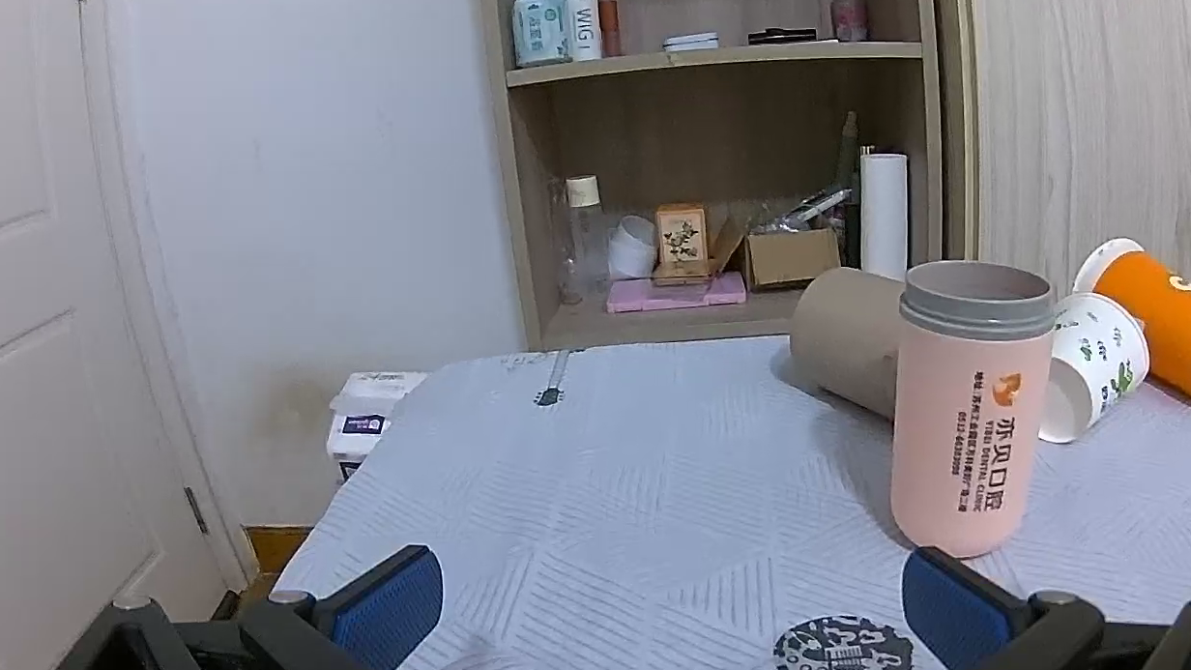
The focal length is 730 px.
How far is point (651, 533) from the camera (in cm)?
31.8
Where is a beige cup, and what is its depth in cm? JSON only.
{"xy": [850, 349], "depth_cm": 38.3}
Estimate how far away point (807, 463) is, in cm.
36.4
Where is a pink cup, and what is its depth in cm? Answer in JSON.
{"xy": [966, 417], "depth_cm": 24.4}
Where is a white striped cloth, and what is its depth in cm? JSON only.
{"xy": [618, 484], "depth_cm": 35.9}
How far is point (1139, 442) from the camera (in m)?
0.343
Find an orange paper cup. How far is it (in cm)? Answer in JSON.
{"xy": [1174, 335], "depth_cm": 37.4}
